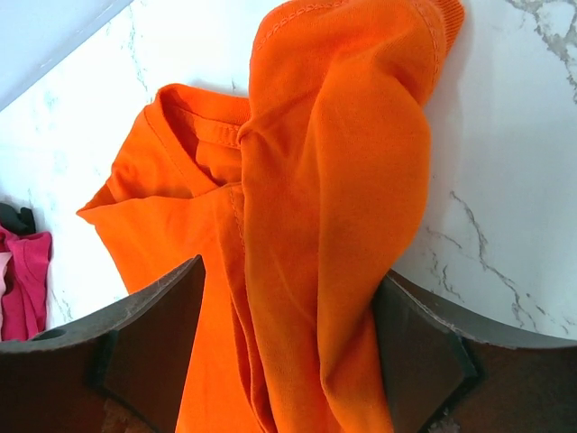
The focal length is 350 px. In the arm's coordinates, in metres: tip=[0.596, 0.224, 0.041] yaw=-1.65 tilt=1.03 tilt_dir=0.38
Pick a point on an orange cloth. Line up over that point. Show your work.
Orange cloth: pixel (295, 191)
Where the gripper would land: (282, 266)
Gap right in the image ≈ 0.006 m
Gap up in the image ≈ 0.032 m
Image right, in the arm's axes = (cos(yaw), sin(yaw)) = (cos(-1.65), sin(-1.65)) = (-0.079, -0.997)
Image up, in the arm's axes = (-sin(yaw), cos(yaw)) = (0.997, -0.079)
Move = gap right · image right + gap up · image up = 0.006 · (-0.079, -0.997) + 0.032 · (0.997, -0.079) = (0.031, -0.009) m
Goal = tip + move = (0.596, 0.224) + (0.031, -0.009) = (0.627, 0.215) m
Length of the move = √(0.031² + (-0.009)²) = 0.032 m
Lined up already (within 0.02 m)? 0.032 ≥ 0.02, so no
